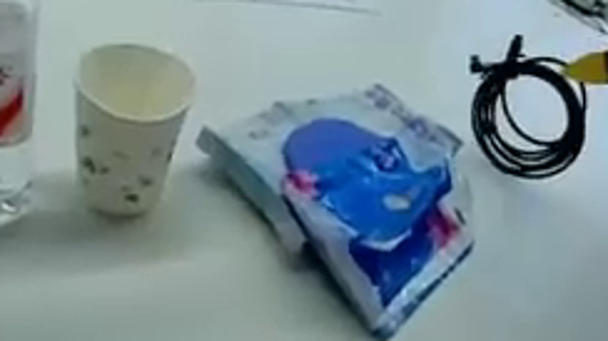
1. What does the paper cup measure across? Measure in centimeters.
Close to 5.1 centimetres.
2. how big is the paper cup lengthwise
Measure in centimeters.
9.5 centimetres end to end.
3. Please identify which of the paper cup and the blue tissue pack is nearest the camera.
The nearer one is the paper cup.
